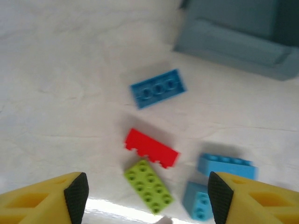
Q1. Which is further off, the red lego near (151, 148) or the spot at pixel (158, 109)?
A1. The spot at pixel (158, 109) is the farther one.

Q2. Next, the distance between the red lego near (151, 148) and the spot at pixel (295, 66). Roughly is fine.
A2. 19 cm

Q3. Please report the distance between the lens and the spot at pixel (137, 100). Roughly is fine.
A3. Estimated at 22 cm.

Q4. How far is the spot at pixel (158, 208) from the spot at pixel (190, 86)? Roughly is fine.
A4. approx 16 cm

